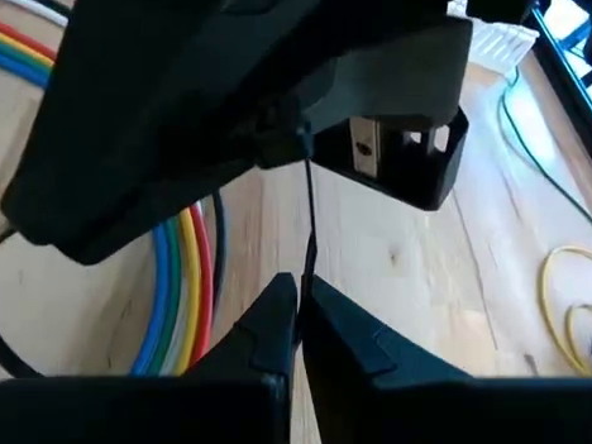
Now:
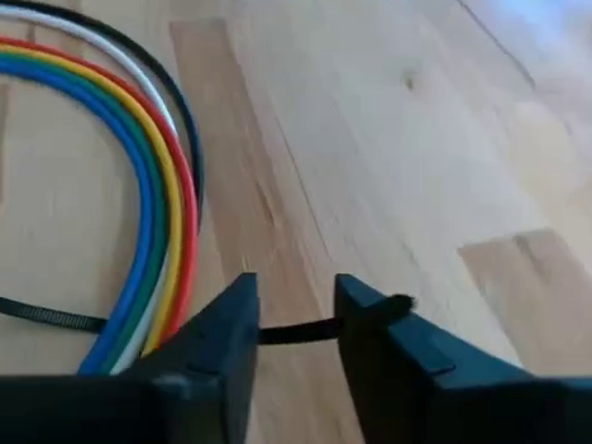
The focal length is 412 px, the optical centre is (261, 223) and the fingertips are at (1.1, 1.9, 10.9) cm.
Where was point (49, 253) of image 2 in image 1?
[30, 306]
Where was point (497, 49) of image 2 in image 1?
[468, 251]
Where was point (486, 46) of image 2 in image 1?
[460, 243]
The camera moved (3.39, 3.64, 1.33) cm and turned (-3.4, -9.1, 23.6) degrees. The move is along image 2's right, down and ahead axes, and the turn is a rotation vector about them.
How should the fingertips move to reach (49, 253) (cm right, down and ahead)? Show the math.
Same point in image 1: (30, 306)
Lens distortion: small
Without the rotation = (30, 306) rotated by (3.4, 9.1, -23.6) degrees = (153, 343)
Disparity in x = 153 - 49 = 104 px
Pixels from centre = 153 - 261 = -108 px
Depth = (focal length · move right - pixels from centre · move ahead) / disparity = (412 · 3.39 - (-108) · 1.33) / 104 = (1396.68 - (-143.64)) / 104 = 1540.32 / 104 = 14.8 cm
Right of the camera = (x - centre x) · depth / focal length = (49 - 261) · 14.8 / 412 = -7.6 cm
Down from the camera = (y - centre y) · depth / focal length = (253 - 223) · 14.8 / 412 = 1.1 cm
From the fingertips = (right, down, depth) - fingertips = (-7.6, 1.1, 14.8) - (1.1, 1.9, 10.9) = (-8.7, -0.8, 3.9) cm
Between the fingers? no
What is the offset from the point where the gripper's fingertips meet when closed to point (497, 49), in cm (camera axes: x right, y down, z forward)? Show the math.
Same point in image 1: (468, 251)
Lens distortion: small
Without the rotation = (468, 251) rotated by (3.4, 9.1, -23.6) degrees = (545, 120)
Disparity in y = 120 - 49 = 71 px
Pixels from centre = 120 - 223 = -103 px
Depth = (focal length · move down - pixels from centre · move ahead) / disparity = (412 · 3.64 - (-103) · 1.33) / 71 = (1499.68 - (-136.99)) / 71 = 1636.67 / 71 = 23.1 cm
Right of the camera ≈ 13.4 cm
Down from the camera ≈ -9.8 cm
From the fingertips = (right, down, depth) - fingertips = (13.4, -9.8, 23.1) - (1.1, 1.9, 10.9) = (12.3, -11.7, 12.2) cm
Between the fingers? no
